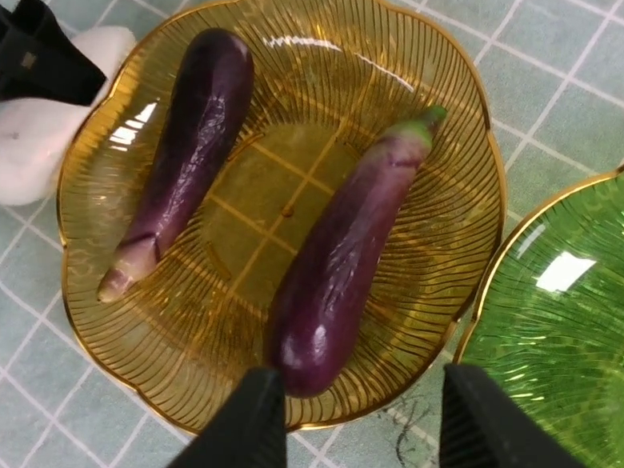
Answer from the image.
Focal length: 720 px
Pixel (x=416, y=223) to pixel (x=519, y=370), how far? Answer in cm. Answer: 9.4 cm
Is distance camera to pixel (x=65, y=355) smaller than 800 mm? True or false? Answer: true
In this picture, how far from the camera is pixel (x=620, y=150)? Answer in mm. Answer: 367 mm
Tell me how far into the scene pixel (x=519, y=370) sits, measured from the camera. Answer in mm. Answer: 344 mm
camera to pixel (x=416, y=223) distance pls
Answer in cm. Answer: 38.9 cm
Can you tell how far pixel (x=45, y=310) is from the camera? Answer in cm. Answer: 45.0 cm
